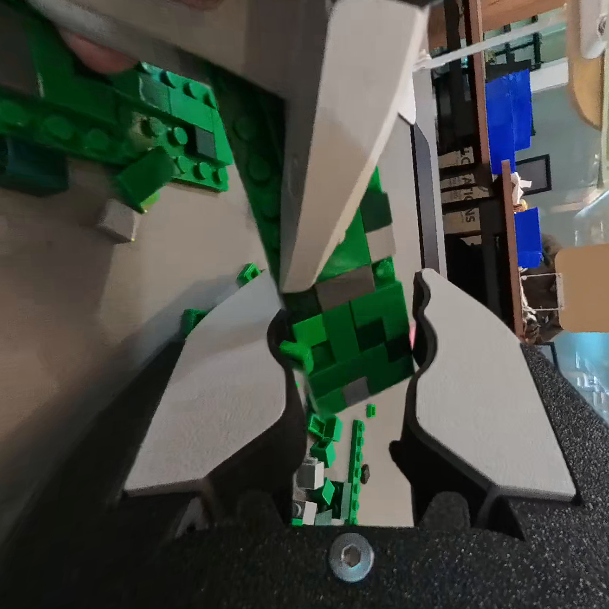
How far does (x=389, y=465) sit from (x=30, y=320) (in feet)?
0.809

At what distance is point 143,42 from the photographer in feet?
0.235

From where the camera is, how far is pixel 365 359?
0.102 m

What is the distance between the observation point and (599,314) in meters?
1.300

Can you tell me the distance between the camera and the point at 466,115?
1513 mm

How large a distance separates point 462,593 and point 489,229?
66.02 inches

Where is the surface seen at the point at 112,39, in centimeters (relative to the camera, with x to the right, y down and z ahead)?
(-3.3, -4.8, 7.2)

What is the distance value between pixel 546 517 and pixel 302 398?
0.403ft

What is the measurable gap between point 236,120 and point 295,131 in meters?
0.017

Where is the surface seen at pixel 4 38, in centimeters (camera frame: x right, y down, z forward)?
(-5.4, -4.9, 7.7)

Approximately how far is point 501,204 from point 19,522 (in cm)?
170.7

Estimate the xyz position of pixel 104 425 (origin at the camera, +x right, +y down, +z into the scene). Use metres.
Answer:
(-0.036, 0.023, 0.077)

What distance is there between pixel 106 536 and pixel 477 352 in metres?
0.077

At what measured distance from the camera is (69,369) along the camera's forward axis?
0.089m

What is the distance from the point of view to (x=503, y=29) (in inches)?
104.18

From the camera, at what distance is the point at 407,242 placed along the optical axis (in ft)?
1.165

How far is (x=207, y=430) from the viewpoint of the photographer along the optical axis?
0.074 meters

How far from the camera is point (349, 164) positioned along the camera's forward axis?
0.206 ft
